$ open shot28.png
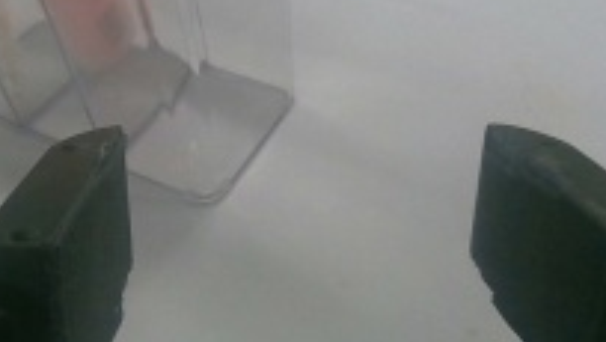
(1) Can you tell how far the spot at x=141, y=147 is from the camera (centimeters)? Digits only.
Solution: 19.9
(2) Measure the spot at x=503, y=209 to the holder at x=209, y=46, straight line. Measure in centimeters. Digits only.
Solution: 9.9
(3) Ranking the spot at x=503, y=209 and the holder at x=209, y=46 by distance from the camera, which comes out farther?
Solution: holder at x=209, y=46
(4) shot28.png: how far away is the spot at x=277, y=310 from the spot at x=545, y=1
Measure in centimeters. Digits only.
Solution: 17.5
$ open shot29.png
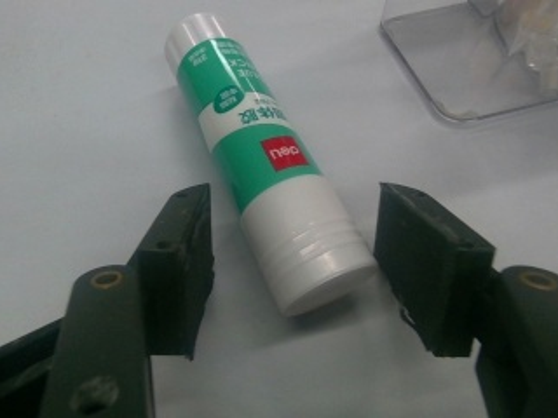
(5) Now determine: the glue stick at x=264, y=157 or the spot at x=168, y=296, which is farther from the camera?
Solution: glue stick at x=264, y=157
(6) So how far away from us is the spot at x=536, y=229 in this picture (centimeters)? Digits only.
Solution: 11.5
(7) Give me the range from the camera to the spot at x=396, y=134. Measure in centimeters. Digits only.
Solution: 13.1
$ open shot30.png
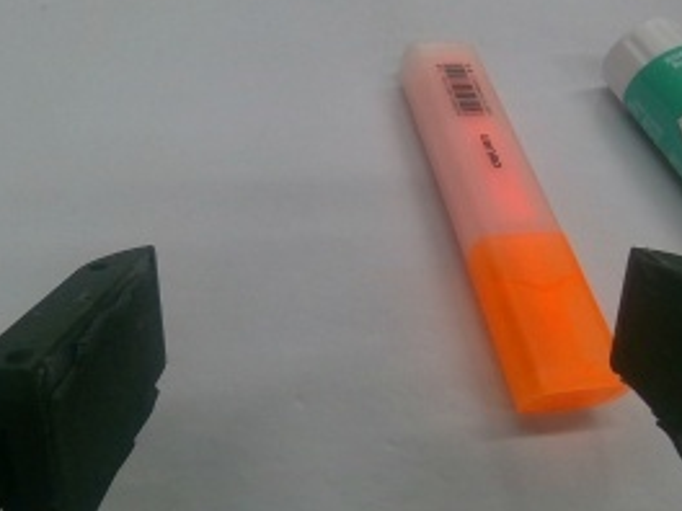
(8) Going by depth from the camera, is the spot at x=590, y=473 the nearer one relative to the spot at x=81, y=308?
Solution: No
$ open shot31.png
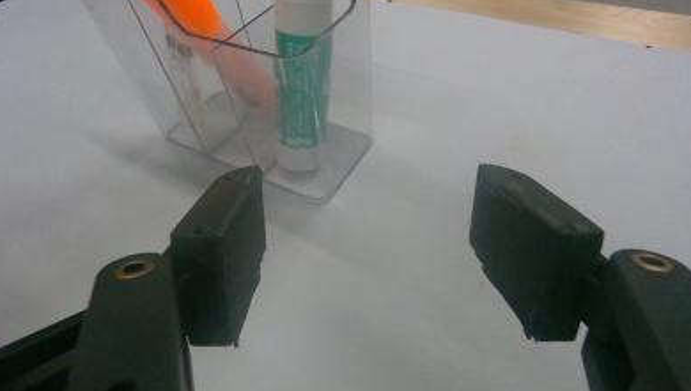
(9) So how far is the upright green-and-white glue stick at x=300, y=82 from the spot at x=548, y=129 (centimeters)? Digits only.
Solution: 16.0
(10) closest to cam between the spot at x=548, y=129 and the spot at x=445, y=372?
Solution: spot at x=445, y=372
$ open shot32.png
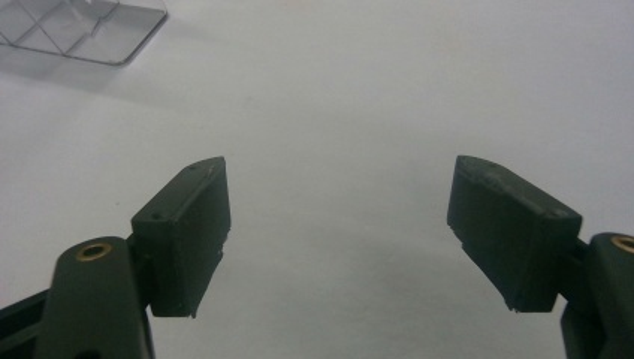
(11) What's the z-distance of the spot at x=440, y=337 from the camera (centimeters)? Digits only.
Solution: 11.5
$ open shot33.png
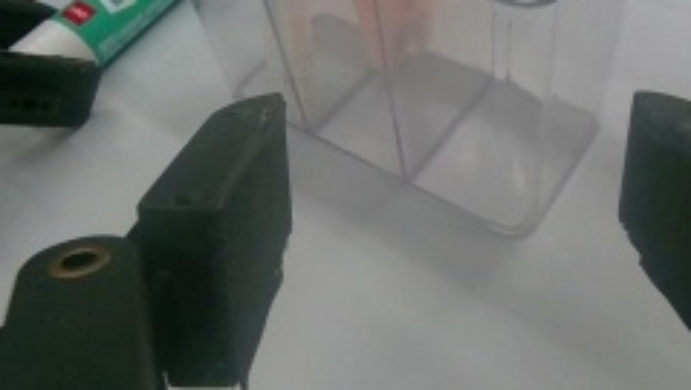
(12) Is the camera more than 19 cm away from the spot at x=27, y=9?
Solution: Yes
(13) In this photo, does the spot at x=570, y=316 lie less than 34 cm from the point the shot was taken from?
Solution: Yes
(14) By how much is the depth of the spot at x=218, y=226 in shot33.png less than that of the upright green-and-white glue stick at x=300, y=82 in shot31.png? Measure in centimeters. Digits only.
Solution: 7.3
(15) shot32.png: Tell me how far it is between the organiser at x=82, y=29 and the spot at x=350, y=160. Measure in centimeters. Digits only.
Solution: 16.4
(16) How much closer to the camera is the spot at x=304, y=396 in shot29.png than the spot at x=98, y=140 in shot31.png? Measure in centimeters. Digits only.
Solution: 16.3
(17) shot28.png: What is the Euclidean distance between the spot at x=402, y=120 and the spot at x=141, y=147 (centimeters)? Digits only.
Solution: 9.1
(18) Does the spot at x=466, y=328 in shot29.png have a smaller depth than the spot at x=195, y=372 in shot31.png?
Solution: Yes
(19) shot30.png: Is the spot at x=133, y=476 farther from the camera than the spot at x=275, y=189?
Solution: No
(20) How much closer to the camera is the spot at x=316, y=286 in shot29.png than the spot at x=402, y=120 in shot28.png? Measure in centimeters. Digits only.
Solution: 14.6
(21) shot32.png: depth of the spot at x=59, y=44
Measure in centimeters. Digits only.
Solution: 19.5
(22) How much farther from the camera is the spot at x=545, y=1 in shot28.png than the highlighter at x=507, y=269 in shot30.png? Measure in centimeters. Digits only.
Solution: 14.2
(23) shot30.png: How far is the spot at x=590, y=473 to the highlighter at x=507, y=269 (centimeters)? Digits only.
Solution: 4.7
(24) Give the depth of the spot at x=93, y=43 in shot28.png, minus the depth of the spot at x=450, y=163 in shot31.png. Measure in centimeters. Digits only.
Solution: -4.9
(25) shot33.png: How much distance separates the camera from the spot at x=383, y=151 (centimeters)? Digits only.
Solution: 19.9
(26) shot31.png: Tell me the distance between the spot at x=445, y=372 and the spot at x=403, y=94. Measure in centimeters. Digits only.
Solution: 17.7
